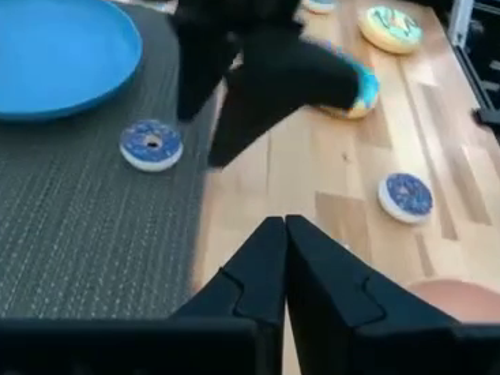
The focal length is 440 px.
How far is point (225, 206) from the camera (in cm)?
35.8
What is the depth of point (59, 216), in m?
0.314
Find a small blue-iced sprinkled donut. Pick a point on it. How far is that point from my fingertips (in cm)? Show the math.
Where the fingertips would meet: pixel (288, 238), depth ≈ 11.0 cm
Small blue-iced sprinkled donut: pixel (151, 143), depth ≈ 36.7 cm
Ahead = object depth - fingertip depth = 36.7 - 11.0 = 25.7 cm
Right of the fingertips ≈ -8.9 cm
Down from the fingertips ≈ -3.3 cm
Total distance = √(ahead² + right² + down²) = √(25.7² + (-8.9)² + (-3.3)²) = 27.4 cm
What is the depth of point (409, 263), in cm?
36.5
